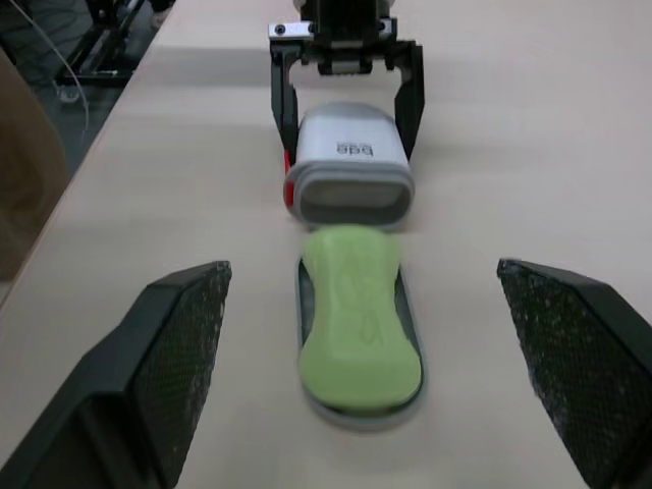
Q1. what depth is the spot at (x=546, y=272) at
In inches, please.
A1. 3.3 in

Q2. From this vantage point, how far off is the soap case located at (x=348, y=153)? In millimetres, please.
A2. 212 mm

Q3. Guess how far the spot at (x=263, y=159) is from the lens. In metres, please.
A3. 0.273 m

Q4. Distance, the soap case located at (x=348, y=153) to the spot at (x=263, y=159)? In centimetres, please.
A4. 8.3 cm

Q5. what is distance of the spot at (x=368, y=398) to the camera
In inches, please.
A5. 6.0 in

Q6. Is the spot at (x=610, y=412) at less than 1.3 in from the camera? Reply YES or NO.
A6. NO

